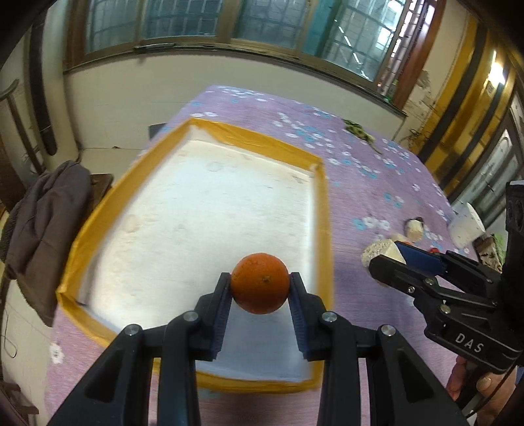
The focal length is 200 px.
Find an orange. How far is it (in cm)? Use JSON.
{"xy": [259, 278], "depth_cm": 10.4}
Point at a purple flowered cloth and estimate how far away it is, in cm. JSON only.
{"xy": [375, 191], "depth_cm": 35.7}
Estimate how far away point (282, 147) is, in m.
0.304
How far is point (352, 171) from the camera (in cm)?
38.2
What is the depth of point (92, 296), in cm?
13.4
